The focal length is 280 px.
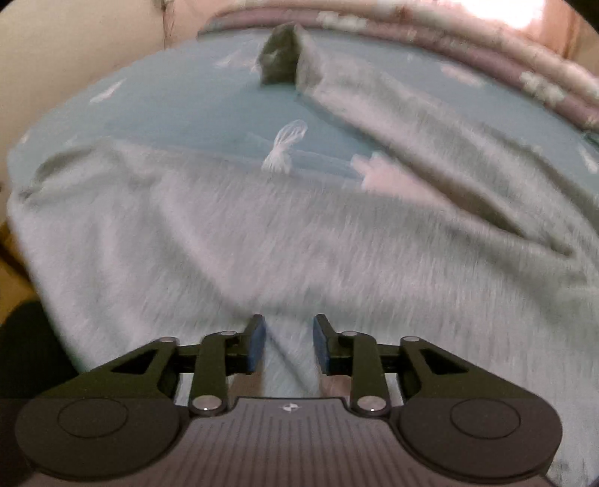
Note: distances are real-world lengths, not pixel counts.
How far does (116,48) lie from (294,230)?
64.87 inches

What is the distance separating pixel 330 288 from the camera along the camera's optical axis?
18.2 cm

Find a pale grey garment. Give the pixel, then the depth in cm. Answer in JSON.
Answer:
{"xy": [285, 240], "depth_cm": 20.9}

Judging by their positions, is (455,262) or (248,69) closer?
(455,262)

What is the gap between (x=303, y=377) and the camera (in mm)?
152

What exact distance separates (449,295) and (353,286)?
6.9 centimetres

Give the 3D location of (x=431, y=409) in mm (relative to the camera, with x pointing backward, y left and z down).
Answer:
(-51, -31, 34)

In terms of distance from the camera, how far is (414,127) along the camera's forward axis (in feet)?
0.977

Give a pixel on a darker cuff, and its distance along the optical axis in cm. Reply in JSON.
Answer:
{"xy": [281, 56], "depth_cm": 34.8}

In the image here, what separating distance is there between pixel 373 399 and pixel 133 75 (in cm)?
93.4

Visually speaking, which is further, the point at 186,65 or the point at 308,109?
the point at 186,65

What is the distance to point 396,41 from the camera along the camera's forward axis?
2.173 feet

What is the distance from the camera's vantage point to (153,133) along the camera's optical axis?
331 mm

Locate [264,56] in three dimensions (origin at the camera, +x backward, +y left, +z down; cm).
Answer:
(-35.1, 4.4, -31.4)

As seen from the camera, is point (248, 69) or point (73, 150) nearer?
point (73, 150)

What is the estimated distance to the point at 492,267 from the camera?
0.178 metres

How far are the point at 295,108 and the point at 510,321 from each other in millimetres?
346

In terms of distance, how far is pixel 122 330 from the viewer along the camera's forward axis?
0.172 metres

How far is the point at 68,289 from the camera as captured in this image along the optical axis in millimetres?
190

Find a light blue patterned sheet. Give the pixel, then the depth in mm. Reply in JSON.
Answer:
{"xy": [169, 101], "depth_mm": 401}
